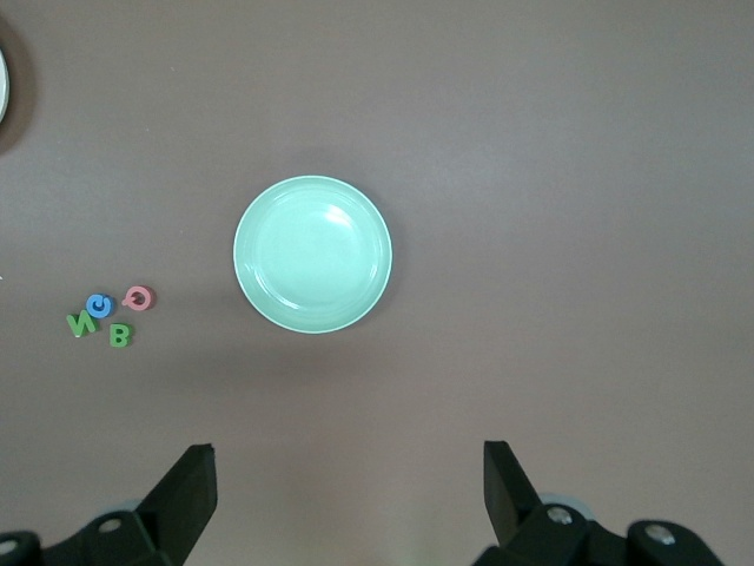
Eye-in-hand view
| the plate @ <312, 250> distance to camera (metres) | 0.593 |
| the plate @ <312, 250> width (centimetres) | 19.8 |
